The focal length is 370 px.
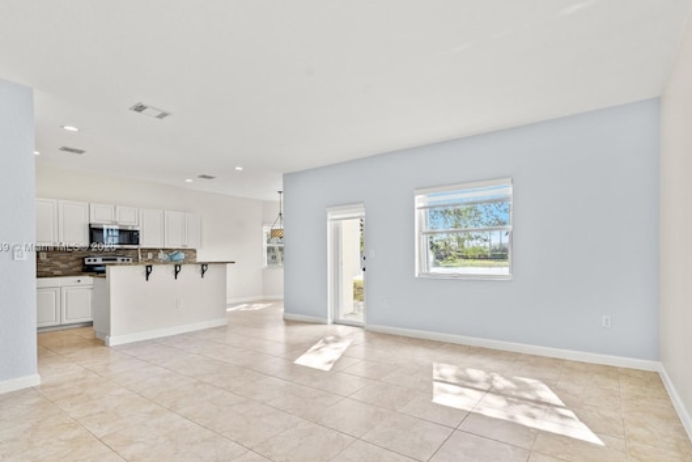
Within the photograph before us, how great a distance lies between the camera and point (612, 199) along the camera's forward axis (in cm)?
364

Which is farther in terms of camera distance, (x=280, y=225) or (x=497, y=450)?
(x=280, y=225)

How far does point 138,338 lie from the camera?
521cm

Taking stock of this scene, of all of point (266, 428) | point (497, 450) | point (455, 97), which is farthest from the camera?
point (455, 97)

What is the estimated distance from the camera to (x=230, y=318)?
692 cm

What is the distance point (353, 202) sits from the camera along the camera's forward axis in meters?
5.86

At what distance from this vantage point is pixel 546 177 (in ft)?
13.3

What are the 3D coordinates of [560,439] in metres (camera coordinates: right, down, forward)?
(1.36, 1.32, 2.20)

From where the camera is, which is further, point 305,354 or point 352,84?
point 305,354

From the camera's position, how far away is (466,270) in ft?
15.5

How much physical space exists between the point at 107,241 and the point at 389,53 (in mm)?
6111

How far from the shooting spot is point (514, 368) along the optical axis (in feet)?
11.7

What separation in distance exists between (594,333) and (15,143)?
5.81 meters

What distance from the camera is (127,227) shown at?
7072mm

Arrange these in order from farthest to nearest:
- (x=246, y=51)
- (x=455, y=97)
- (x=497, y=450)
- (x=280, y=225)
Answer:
1. (x=280, y=225)
2. (x=455, y=97)
3. (x=246, y=51)
4. (x=497, y=450)

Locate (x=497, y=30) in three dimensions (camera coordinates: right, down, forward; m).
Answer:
(1.05, -1.38, 2.56)

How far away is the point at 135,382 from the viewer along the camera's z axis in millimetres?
3489

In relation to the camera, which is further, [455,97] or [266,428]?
[455,97]

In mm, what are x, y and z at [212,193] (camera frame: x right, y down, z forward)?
(-3056, -857, 8793)

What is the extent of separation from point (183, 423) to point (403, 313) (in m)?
3.26

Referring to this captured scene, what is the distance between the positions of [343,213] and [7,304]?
408cm

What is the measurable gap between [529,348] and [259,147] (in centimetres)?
433

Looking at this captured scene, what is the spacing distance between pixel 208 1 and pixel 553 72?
2.68m
